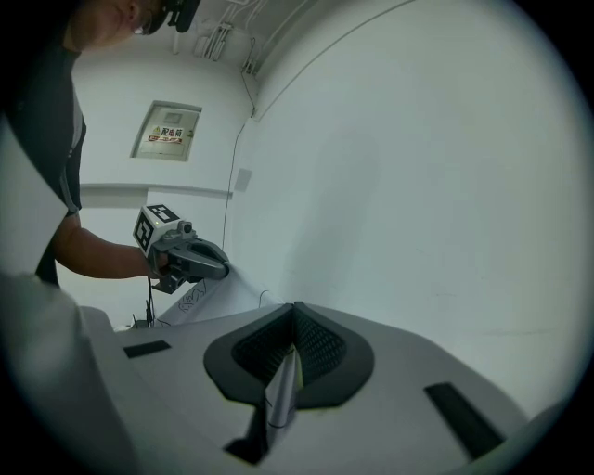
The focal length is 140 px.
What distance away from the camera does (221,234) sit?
1077 millimetres

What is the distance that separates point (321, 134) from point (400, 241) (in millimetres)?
471

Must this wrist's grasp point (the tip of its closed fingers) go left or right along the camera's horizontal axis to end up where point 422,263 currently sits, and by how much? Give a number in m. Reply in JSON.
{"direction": "right", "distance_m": 0.276}

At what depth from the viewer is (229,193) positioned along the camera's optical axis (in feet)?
3.528

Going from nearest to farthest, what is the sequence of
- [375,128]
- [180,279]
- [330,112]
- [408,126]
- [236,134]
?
1. [180,279]
2. [408,126]
3. [375,128]
4. [330,112]
5. [236,134]

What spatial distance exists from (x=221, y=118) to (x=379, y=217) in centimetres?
146.8

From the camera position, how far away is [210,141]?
917 mm

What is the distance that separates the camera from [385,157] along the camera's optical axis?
298mm

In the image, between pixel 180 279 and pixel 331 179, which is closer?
pixel 180 279

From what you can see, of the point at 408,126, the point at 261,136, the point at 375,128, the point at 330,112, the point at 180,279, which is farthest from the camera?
the point at 261,136

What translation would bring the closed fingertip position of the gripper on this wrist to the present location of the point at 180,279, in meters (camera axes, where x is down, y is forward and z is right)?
(0.027, 0.102, -0.208)

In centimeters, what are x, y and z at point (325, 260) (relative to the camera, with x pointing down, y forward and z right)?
(7.9, 45.4, 9.2)

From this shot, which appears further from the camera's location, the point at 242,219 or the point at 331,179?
the point at 242,219

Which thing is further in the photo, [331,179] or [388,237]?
[331,179]

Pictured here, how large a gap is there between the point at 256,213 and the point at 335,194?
0.581 meters

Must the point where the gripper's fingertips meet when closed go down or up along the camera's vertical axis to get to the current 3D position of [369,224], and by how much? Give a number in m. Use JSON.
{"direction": "up", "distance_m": 0.085}

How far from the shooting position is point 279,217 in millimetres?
663

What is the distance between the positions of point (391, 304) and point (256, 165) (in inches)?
41.82

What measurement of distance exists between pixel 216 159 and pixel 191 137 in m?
0.296

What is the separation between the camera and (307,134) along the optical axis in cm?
52.8

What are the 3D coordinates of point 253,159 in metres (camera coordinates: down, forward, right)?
(-0.592, 0.971, -0.333)

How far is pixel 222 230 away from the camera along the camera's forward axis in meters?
1.081

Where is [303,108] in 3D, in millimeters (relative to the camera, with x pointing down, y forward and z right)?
(-637, 552, 28)

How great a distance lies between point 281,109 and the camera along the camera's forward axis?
0.708 m

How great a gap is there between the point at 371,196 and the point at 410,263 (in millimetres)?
190

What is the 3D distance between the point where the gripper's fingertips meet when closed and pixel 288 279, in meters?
0.506

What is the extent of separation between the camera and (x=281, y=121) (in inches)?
27.40
